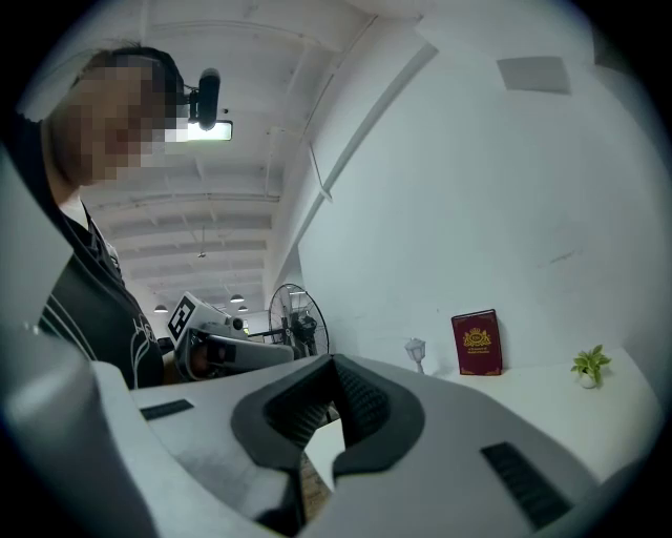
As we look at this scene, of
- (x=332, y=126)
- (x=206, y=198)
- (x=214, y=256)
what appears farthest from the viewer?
(x=214, y=256)

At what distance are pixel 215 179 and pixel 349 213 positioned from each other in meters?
2.50

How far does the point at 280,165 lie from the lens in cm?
226.0

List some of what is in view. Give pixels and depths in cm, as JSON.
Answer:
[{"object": "standing floor fan", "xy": [296, 319], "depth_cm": 126.5}]

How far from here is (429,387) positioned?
0.201ft

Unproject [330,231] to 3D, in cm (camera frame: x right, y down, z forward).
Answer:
(-4.4, -34.2, 132.4)

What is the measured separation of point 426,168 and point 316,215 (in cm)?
115.7

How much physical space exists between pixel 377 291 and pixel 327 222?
31.26 inches

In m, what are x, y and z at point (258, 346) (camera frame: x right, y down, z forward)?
(-0.081, 0.079, 0.150)

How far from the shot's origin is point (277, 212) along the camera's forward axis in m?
2.97

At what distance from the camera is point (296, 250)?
7.642 feet

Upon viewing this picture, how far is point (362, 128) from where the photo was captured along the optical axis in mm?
803

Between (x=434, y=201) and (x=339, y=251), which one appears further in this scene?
(x=339, y=251)

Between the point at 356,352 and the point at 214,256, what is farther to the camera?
the point at 214,256

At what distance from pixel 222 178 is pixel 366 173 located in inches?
100.28

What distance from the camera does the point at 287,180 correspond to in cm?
228.3

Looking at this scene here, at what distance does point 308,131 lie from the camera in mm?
1511

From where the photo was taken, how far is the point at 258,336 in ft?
7.86
